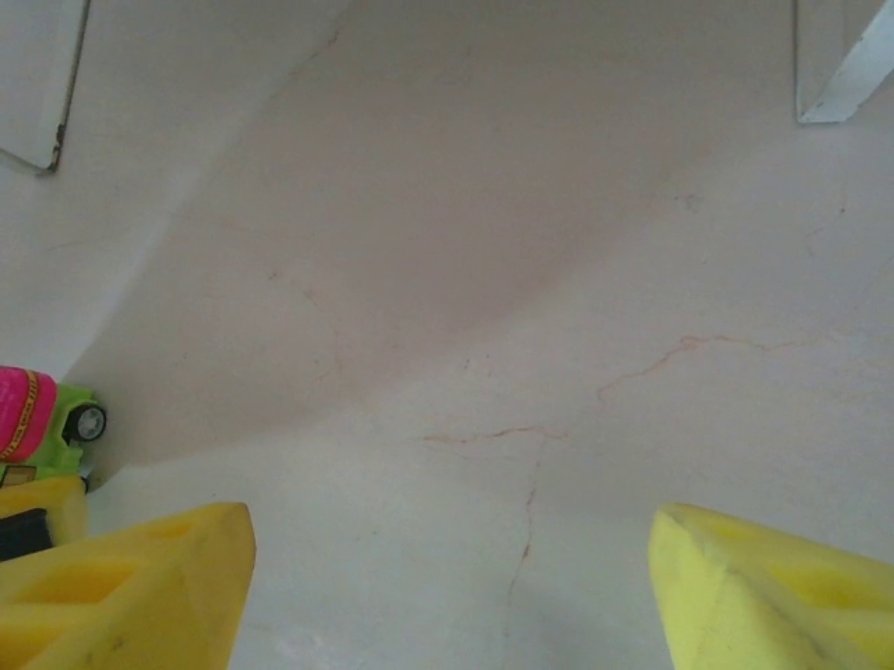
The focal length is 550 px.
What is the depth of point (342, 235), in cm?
18.8
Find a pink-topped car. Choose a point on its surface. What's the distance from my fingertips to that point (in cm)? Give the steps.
Where the fingertips would meet: at (452, 531), depth ≈ 9.4 cm
Pink-topped car: at (48, 418), depth ≈ 17.8 cm
Ahead = object depth − fingertip depth = 17.8 − 9.4 = 8.4 cm
Right of the fingertips ≈ -13.1 cm
Down from the fingertips ≈ -0.6 cm
Total distance = √(ahead² + right² + down²) = √(8.4² + (-13.1)² + (-0.6)²) = 15.6 cm
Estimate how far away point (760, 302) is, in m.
0.153
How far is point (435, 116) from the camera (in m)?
0.187
